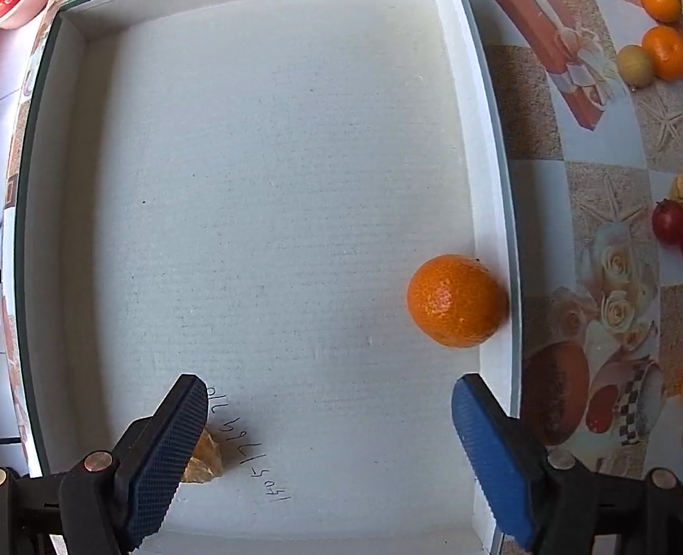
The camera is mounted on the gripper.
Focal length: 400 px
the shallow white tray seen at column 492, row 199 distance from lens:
14.7 centimeters.
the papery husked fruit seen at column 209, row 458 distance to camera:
14.5 centimeters.
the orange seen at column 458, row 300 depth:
13.4 centimeters.
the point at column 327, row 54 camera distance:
16.9 centimeters.
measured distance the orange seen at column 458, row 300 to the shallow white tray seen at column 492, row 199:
4.5 centimeters.
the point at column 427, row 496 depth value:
16.4 centimeters.
